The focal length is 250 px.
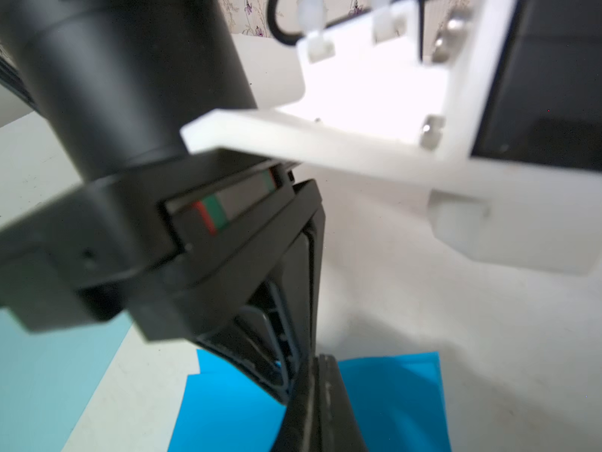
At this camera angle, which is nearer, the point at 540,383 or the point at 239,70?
the point at 239,70

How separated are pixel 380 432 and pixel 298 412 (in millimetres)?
69

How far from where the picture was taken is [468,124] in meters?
0.047

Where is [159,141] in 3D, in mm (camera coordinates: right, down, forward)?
(-35, -19, 64)

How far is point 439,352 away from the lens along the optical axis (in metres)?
0.126

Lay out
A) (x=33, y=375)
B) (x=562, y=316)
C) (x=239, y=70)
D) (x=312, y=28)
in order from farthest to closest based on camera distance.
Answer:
(x=33, y=375) → (x=562, y=316) → (x=239, y=70) → (x=312, y=28)

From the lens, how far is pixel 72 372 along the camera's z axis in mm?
155

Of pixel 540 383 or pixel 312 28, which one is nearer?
pixel 312 28

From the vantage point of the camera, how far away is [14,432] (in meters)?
0.142

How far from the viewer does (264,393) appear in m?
0.130

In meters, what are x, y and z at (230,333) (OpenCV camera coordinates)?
(-0.028, 0.040, 0.104)

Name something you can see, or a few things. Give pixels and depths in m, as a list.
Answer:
- blue paper (391, 399): 0.118 m

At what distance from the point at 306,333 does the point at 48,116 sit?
0.096 meters

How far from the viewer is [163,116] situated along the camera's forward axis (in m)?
0.064

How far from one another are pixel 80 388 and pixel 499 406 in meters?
0.217

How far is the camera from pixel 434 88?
5.5cm

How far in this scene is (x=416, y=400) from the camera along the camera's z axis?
0.380 ft
